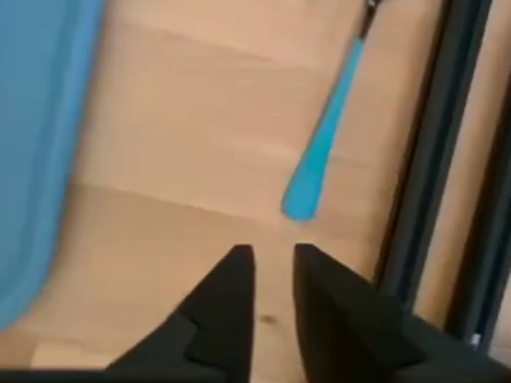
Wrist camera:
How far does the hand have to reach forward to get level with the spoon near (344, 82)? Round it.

It's 20cm.

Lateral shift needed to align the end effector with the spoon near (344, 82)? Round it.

Around 6cm right.

